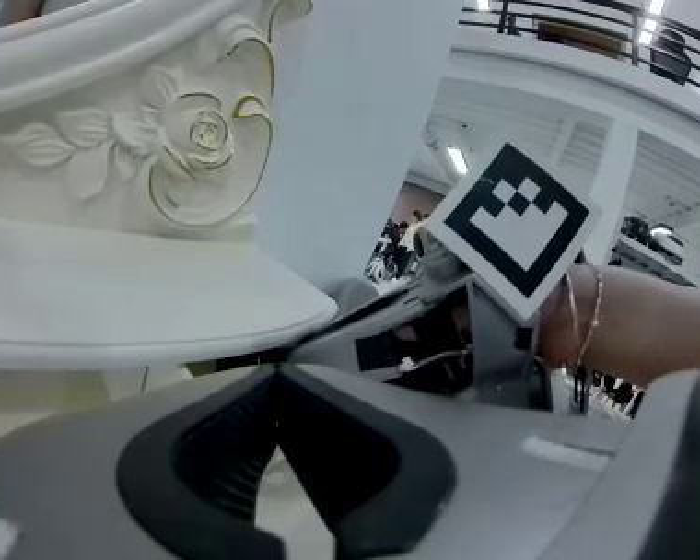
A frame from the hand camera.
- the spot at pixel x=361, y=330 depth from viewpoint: 16 centimeters
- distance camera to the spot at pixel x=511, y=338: 12 centimeters
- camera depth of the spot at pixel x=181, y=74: 14 centimeters
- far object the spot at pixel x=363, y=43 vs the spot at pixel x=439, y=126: the spot at pixel x=439, y=126
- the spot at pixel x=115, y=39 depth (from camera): 9 centimeters
